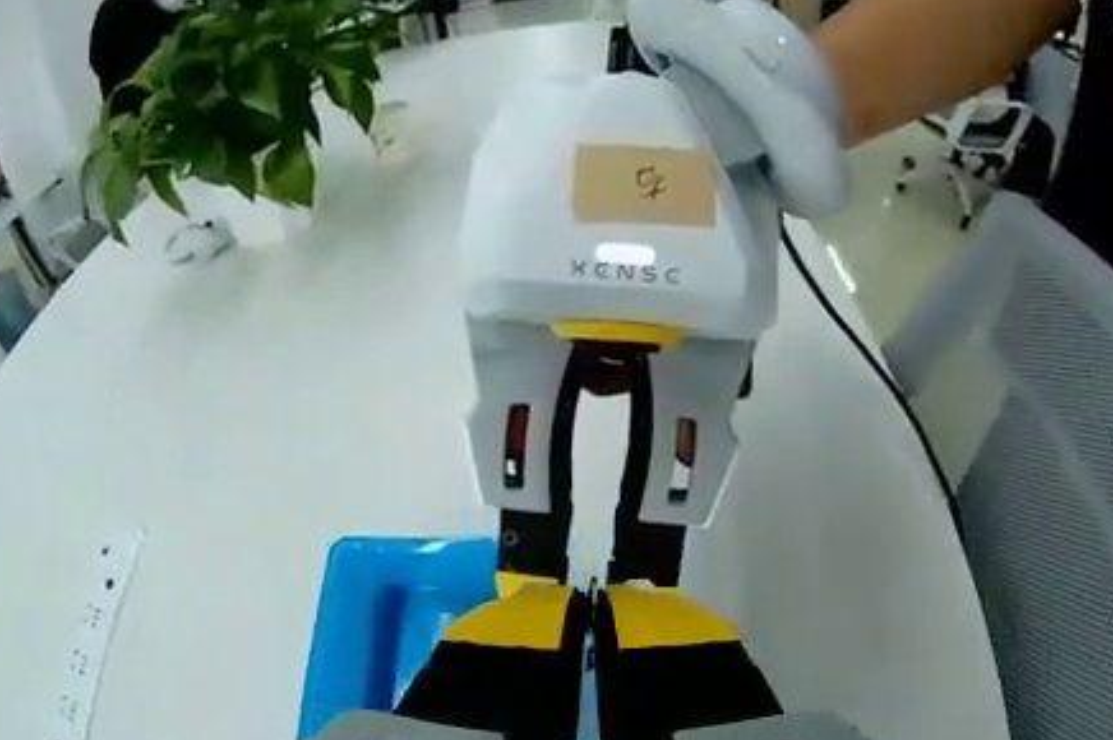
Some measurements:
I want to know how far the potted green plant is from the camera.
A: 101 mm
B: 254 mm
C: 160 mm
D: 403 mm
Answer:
D
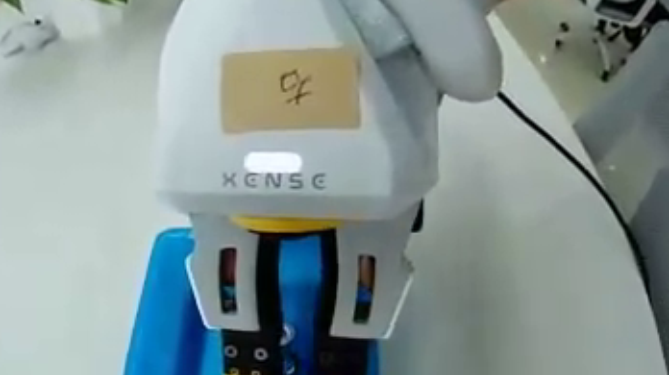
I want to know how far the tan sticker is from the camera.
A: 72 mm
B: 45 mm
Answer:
A
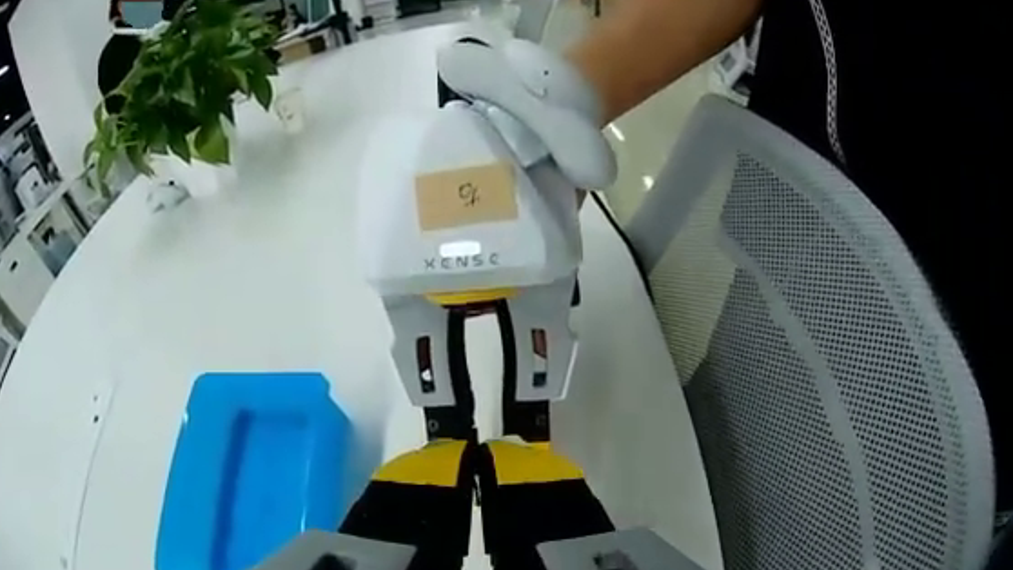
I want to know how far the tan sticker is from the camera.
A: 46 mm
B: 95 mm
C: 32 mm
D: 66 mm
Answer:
B
